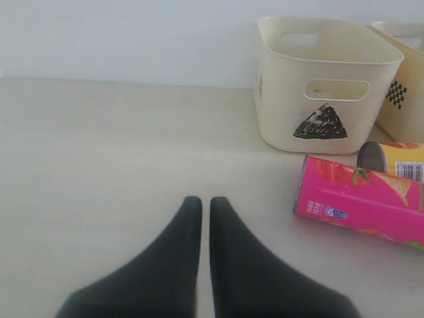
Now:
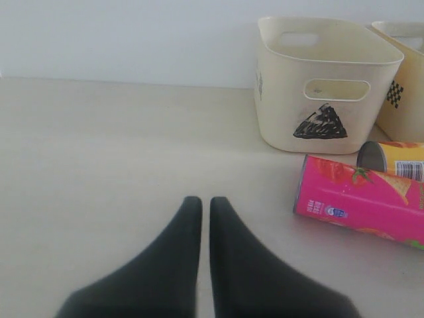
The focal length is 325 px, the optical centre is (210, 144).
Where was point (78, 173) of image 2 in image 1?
[77, 174]
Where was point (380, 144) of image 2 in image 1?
[380, 145]
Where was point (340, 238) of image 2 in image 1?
[340, 239]
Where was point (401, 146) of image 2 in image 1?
[402, 146]
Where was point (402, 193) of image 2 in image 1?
[402, 194]
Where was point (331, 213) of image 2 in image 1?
[331, 214]
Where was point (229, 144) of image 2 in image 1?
[229, 145]
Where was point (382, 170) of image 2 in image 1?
[382, 171]
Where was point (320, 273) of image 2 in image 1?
[320, 274]
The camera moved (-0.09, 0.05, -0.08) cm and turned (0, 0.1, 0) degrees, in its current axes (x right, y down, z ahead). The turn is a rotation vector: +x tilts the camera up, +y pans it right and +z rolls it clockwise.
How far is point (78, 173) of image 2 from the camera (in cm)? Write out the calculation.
In image 1: (77, 174)
Lens distortion: small
Corrected for the turn = (77, 174) rotated by (0, -0.1, 0) degrees = (76, 174)
Parallax in x = 76 - 78 = -2 px, too small to triangulate
Estimated depth ≈ 42.2 cm
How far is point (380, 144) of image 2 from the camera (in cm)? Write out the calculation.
In image 1: (380, 145)
Lens distortion: small
Corrected for the turn = (380, 145) rotated by (0, -0.1, 0) degrees = (379, 145)
Parallax in x = 379 - 380 = -1 px, too small to triangulate
Estimated depth ≈ 38.8 cm
